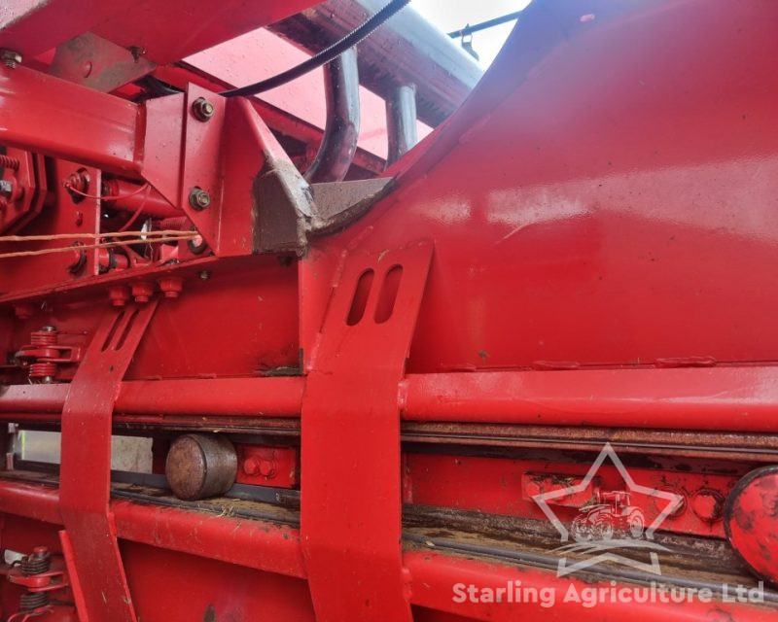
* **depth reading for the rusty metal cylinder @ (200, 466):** 915 millimeters.
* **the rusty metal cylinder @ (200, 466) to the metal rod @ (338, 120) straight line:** 523 millimeters.
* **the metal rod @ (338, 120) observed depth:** 1150 millimeters.
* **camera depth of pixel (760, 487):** 621 millimeters.
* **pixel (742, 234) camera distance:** 674 millimeters.
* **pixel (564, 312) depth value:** 744 millimeters.
